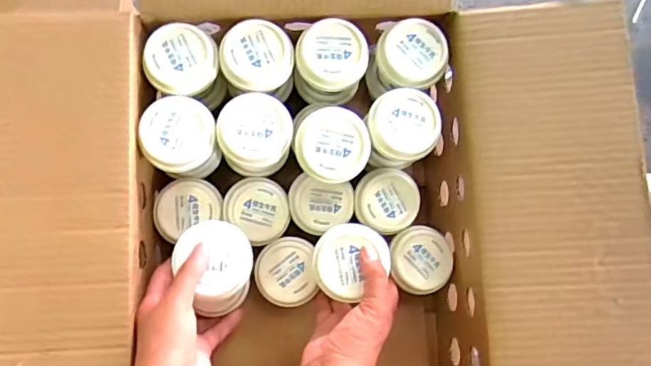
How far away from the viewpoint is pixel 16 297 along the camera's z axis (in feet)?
1.429

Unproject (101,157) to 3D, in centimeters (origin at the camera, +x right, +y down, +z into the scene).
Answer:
(-19.7, -2.2, 45.7)

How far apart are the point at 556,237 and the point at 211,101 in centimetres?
36.6

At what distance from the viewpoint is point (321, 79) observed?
50.4cm

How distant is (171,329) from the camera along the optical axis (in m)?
0.410

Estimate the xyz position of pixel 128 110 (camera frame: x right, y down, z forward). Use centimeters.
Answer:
(-17.6, -6.5, 46.6)

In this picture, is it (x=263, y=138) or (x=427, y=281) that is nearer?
(x=263, y=138)

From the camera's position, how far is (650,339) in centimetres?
44.8

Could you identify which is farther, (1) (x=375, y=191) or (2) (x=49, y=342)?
(1) (x=375, y=191)

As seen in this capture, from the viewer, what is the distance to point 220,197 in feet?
1.788

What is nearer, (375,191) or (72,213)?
(72,213)

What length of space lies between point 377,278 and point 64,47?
347 millimetres

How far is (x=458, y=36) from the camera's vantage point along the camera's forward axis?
1.666 feet

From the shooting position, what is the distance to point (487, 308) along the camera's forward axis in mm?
467

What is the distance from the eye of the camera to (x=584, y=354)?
45.7cm

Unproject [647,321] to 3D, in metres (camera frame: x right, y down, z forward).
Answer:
(0.277, 0.120, 0.448)

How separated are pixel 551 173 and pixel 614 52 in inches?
5.07

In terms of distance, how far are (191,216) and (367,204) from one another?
0.183m

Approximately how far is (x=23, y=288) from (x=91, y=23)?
0.241 metres

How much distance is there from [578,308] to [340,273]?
0.693ft

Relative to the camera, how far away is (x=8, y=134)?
45.0 centimetres
